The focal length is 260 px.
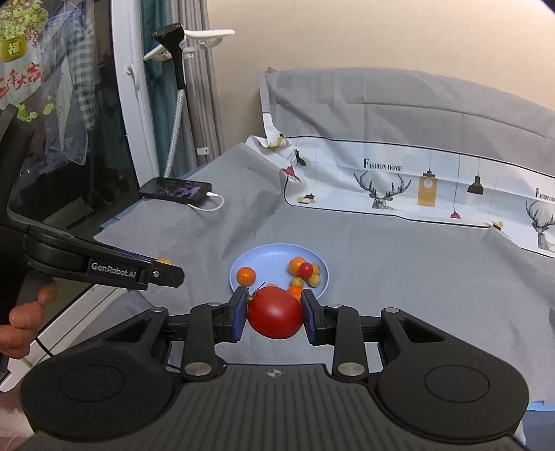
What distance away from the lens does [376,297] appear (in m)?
0.47

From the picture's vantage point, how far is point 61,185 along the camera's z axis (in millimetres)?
1095

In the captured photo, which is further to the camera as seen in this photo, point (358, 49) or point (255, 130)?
point (255, 130)

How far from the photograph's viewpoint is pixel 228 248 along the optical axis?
55.8 centimetres

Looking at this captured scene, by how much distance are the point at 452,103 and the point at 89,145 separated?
171.3 cm

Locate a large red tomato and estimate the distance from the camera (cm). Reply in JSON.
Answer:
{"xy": [275, 316], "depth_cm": 11.7}

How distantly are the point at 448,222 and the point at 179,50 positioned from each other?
1032mm

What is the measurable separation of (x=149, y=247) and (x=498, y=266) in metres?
0.78

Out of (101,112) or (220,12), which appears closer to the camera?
(220,12)

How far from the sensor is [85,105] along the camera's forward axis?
1.05 meters

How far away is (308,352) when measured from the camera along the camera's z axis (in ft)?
1.27

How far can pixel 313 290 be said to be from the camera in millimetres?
497

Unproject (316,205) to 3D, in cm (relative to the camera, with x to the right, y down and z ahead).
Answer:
(12.3, -8.4, 79.0)

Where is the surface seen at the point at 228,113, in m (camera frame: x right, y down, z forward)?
(-0.226, -0.570, 1.142)

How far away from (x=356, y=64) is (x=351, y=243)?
68.1 centimetres

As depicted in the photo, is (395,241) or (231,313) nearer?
(231,313)

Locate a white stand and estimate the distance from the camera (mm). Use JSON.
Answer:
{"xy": [209, 35], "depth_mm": 664}

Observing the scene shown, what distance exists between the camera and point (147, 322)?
0.266 feet

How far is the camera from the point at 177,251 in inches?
17.63
